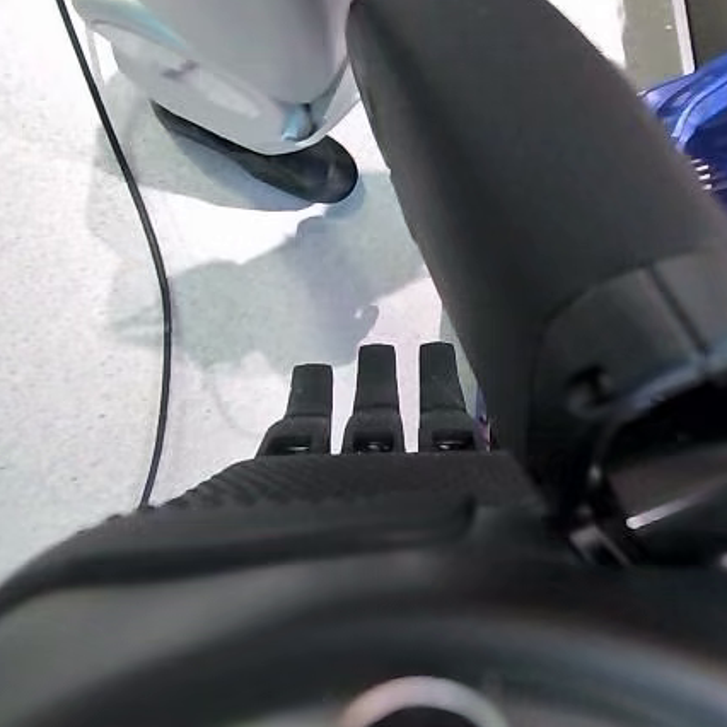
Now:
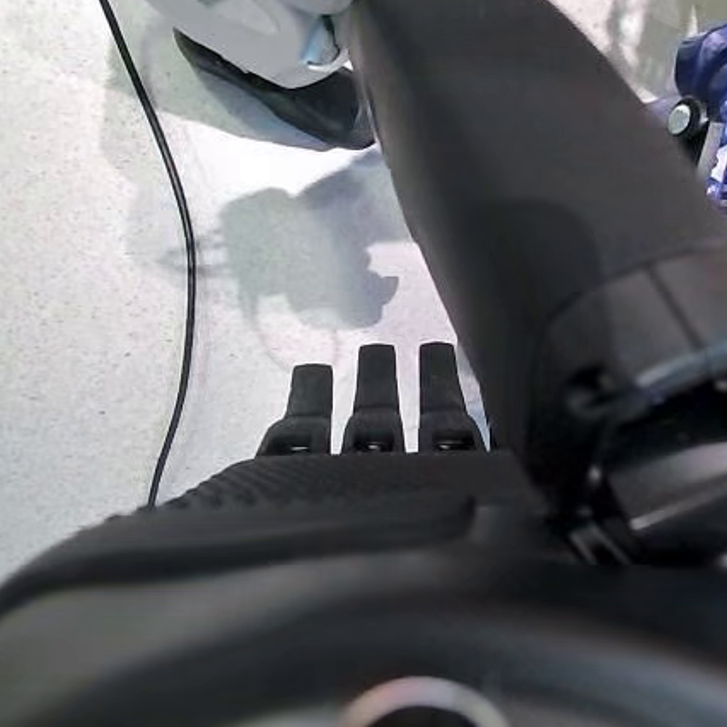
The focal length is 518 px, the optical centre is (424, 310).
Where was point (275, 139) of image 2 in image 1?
[251, 203]
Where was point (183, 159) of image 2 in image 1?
[160, 219]
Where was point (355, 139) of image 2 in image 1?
[329, 192]
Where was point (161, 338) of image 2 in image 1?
[136, 397]
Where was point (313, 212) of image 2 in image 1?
[288, 265]
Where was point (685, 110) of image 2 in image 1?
hidden
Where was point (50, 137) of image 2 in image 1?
[25, 202]
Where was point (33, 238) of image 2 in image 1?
[5, 302]
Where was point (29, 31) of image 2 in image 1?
[6, 103]
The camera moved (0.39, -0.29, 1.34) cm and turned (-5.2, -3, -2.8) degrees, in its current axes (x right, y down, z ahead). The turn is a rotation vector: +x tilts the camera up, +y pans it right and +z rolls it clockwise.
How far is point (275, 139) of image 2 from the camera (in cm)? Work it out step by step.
In image 1: (251, 203)
Lens distortion: small
Without the rotation = (251, 203) rotated by (5.2, 3, 2.8) degrees = (284, 147)
Shift in x = 284 - 275 = 9 px, too small to triangulate
Depth by eye ≈ 51.0 cm
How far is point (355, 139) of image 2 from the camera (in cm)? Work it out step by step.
In image 1: (329, 192)
Lens distortion: small
Without the rotation = (329, 192) rotated by (5.2, 3, 2.8) degrees = (362, 139)
Shift in x = 362 - 355 = 7 px, too small to triangulate
Depth by eye ≈ 49.4 cm
